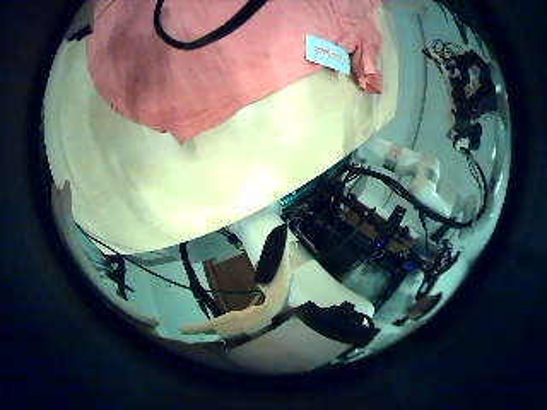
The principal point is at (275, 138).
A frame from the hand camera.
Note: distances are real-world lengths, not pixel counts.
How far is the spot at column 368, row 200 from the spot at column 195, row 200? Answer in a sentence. The real-world distance between the spot at column 368, row 200 and the spot at column 195, row 200 is approximately 75.7 in.
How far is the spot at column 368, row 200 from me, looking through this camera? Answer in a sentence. By my estimate, the spot at column 368, row 200 is 53.0 in from the camera.
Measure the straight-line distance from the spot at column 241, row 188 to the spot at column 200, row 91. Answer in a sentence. The distance of the spot at column 241, row 188 from the spot at column 200, row 91 is about 5.6 in.
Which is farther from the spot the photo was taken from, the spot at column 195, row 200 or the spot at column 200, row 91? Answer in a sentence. Given the spot at column 195, row 200 and the spot at column 200, row 91, the farther one from the lens is the spot at column 195, row 200.
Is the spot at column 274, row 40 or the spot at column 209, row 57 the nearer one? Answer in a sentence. Of the spot at column 274, row 40 and the spot at column 209, row 57, the camera is closer to the spot at column 209, row 57.
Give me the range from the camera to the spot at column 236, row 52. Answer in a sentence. The distance from the camera to the spot at column 236, row 52 is 4.7 in.
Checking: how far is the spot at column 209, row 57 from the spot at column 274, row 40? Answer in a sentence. distance from the spot at column 209, row 57 to the spot at column 274, row 40 is roughly 3.2 in
